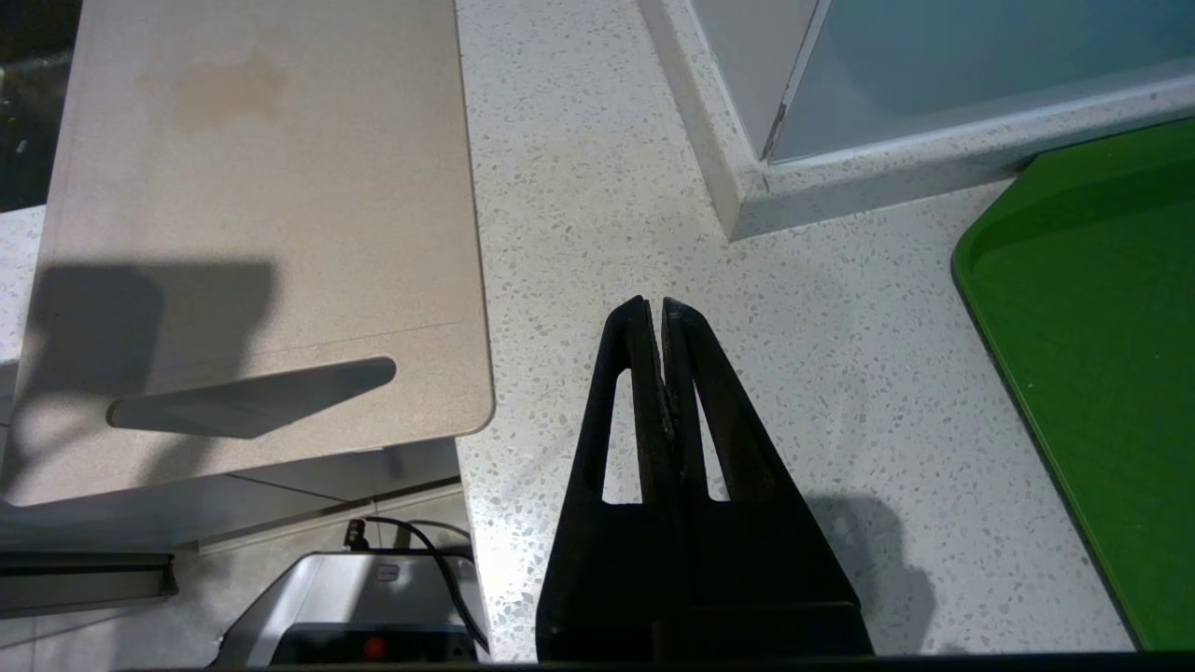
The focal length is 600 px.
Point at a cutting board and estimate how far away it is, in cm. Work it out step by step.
Position in the image: (262, 234)
Opposite edges: (39, 253), (479, 253)
Apparent span = 479 - 39 = 440 px
Physical span ≈ 27.4 cm
Distance from the camera = focal length × physical span / apparent span = 600 × 27.4 / 440 = 37.4 cm
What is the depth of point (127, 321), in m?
0.361
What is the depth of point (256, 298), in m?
0.365
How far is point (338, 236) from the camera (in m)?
0.376
